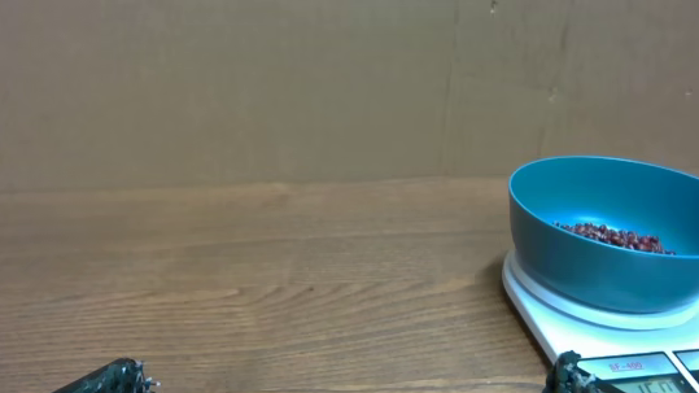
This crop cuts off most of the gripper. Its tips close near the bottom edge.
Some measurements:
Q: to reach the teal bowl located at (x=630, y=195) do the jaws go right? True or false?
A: true
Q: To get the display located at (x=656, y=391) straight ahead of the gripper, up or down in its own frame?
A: down
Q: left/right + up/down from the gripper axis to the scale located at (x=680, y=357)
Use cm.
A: right 22.7 cm, then down 13.0 cm
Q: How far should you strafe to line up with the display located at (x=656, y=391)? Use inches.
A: right 7.8 in
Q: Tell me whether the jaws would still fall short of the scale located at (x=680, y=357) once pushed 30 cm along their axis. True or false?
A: false
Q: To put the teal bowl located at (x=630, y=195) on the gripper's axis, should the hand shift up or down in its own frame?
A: down
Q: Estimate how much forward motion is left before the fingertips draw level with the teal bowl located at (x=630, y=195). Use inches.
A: 11.4 in
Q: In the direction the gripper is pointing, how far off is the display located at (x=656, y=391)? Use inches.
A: 5.0 in
